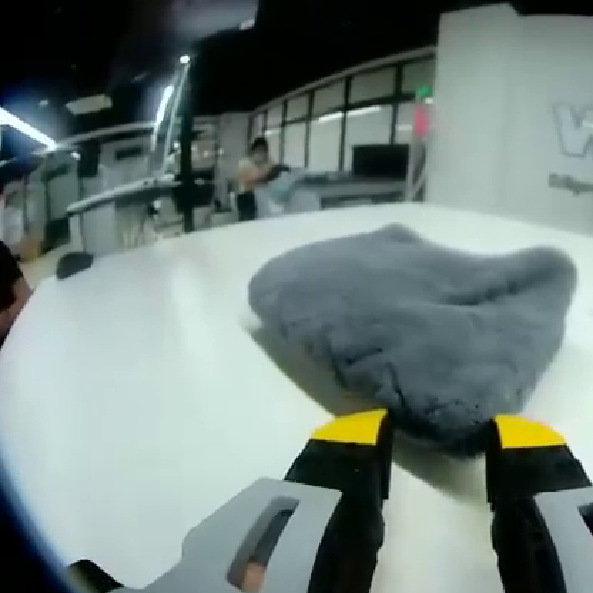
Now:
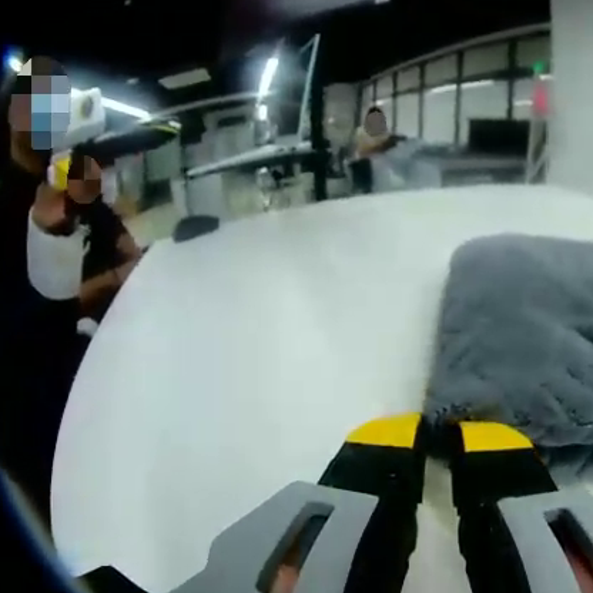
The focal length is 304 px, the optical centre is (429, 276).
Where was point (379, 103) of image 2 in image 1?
[268, 133]
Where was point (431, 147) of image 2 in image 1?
[312, 176]
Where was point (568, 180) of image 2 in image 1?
[447, 198]
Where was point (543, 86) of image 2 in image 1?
[427, 109]
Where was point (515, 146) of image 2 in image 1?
[395, 170]
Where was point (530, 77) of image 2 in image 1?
[413, 101]
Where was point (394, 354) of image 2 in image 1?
[191, 367]
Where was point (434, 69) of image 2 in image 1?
[322, 96]
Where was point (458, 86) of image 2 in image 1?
[344, 113]
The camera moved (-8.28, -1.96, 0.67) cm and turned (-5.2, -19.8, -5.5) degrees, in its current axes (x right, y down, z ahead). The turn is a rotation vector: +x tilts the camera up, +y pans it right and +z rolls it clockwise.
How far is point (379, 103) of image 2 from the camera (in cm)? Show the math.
Same point in image 1: (268, 133)
Lens distortion: too large to triangulate
Depth ≈ 530.6 cm
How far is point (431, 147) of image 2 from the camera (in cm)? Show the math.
Same point in image 1: (312, 176)
Lens distortion: too large to triangulate
Depth ≈ 228.3 cm
